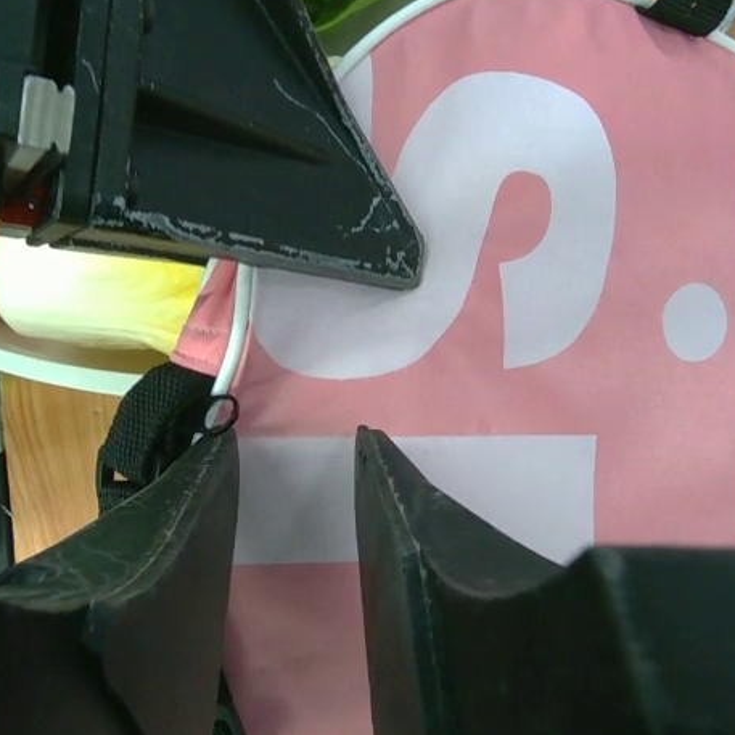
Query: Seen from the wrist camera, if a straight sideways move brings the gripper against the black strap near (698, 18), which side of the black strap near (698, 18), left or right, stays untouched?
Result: Right
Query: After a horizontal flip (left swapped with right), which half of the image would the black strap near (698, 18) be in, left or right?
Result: Left
